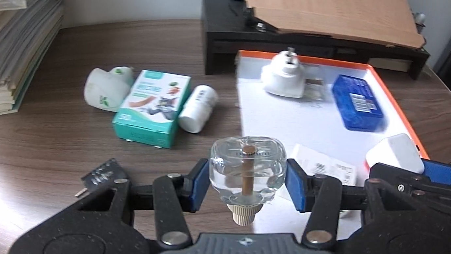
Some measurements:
Q: Physically speaking, which is wider, the green plaster box at (145, 118) or the white pill bottle?
A: the green plaster box
Q: To get the green plaster box at (145, 118) to the horizontal middle of the wrist-camera image, which way does it need to be moved sideways?
A: right
